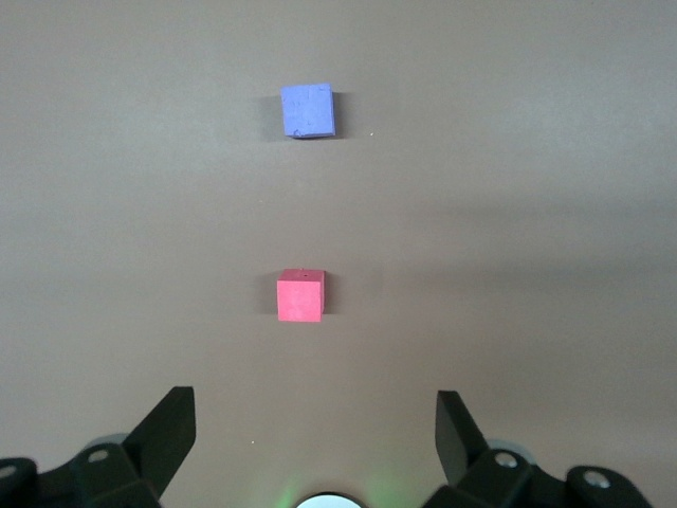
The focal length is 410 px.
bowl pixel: bowl not found
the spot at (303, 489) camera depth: 28 inches
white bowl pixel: not in the image
